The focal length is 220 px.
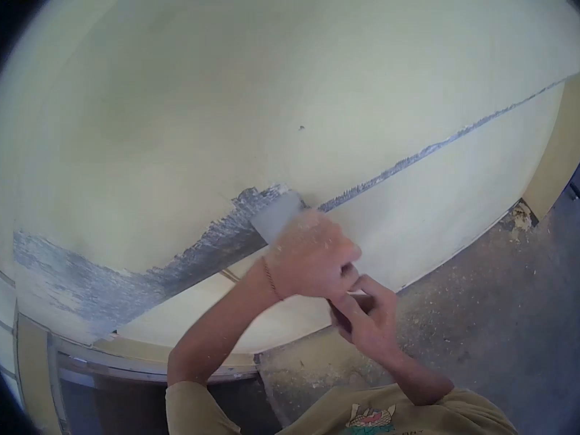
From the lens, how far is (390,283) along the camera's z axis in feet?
3.616

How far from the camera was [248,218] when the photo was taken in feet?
0.871

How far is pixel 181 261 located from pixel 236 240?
89mm

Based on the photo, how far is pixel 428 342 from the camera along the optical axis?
102.6cm

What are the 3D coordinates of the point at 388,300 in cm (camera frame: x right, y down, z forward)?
(11.6, 10.0, 23.4)

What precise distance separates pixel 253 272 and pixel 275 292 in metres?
0.032

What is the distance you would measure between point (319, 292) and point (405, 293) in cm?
127.7

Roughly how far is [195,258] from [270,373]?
1.550 m

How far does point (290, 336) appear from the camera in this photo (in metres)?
1.297

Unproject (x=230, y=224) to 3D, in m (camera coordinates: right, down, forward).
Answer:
(-0.072, 0.008, 0.265)

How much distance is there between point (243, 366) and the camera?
4.392 feet

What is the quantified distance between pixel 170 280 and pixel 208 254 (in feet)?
0.331

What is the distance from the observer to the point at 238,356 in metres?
1.235

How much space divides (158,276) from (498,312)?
166.4 cm

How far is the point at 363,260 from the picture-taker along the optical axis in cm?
75.6

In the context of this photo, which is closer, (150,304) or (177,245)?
(177,245)

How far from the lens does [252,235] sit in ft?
0.967

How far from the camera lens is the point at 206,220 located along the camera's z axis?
252 millimetres

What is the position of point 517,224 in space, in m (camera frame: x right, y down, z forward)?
(1.659, 0.041, 0.989)
